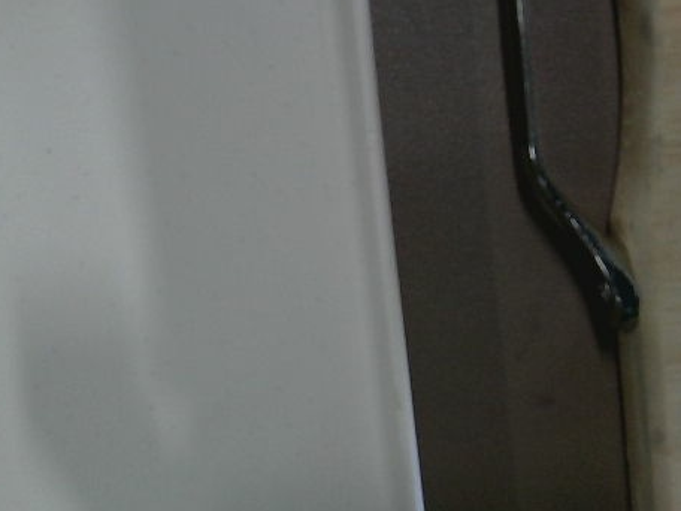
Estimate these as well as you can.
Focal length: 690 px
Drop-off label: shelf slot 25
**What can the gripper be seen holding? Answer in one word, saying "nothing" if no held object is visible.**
Nothing

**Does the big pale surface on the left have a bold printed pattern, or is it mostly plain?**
It is mostly plain, with only soft shading and a few faint specks.

**From where this photo was taken, how far away is point column 642, row 287, in inches? Return JSON.**
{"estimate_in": 5.4}

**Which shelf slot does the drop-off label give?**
The label gives shelf slot 25.

**What's the depth to point column 508, row 505, in inches? Return JSON.**
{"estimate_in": 6.0}

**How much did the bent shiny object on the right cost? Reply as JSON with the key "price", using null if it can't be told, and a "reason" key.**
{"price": null, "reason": "The price can't be told from the photo."}

